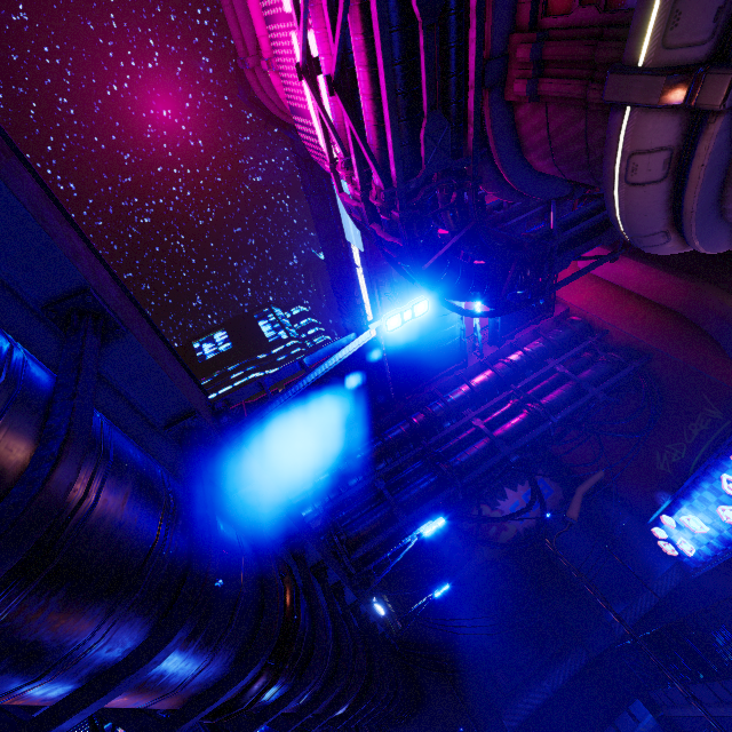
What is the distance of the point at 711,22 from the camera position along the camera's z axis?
15.9ft

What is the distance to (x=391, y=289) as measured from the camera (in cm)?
3925

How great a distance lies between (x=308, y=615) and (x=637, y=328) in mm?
19128

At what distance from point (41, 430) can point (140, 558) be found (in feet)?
3.65

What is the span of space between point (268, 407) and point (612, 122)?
7.42m

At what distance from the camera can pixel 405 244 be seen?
932cm

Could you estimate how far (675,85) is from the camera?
17.3 feet

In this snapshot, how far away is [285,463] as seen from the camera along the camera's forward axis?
1578cm

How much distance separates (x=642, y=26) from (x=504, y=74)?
11.4ft

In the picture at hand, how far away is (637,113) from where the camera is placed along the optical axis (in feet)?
19.1

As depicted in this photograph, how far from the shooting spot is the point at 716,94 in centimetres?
502

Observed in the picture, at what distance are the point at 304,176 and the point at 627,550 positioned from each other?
128 feet

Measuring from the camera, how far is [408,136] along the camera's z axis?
8.26 meters

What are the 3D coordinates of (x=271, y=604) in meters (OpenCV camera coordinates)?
(-1.00, 2.54, 3.90)

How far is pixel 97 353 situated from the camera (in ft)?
8.29

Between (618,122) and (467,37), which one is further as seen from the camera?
(467,37)

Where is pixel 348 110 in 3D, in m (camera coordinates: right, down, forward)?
(-0.40, -5.77, 8.26)

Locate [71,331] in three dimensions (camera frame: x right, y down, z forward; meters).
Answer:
(-2.06, -0.24, 2.55)

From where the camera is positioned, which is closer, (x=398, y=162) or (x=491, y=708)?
(x=398, y=162)

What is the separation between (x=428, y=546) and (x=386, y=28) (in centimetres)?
2713

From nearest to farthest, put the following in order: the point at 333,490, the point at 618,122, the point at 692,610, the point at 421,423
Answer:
the point at 618,122 → the point at 333,490 → the point at 421,423 → the point at 692,610

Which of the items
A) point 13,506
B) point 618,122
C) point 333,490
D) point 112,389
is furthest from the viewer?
point 333,490
